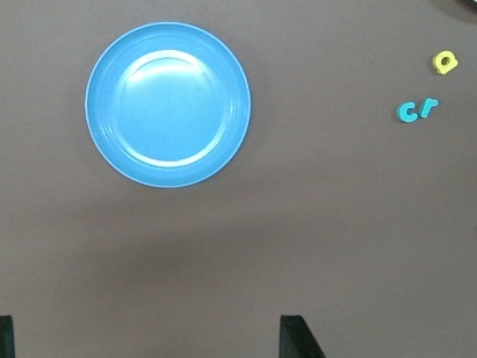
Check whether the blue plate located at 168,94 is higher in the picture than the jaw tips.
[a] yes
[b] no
a
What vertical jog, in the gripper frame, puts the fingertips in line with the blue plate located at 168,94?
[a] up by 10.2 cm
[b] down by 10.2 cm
a
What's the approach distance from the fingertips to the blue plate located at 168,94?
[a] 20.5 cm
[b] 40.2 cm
b
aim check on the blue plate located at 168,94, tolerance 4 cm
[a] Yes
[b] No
b
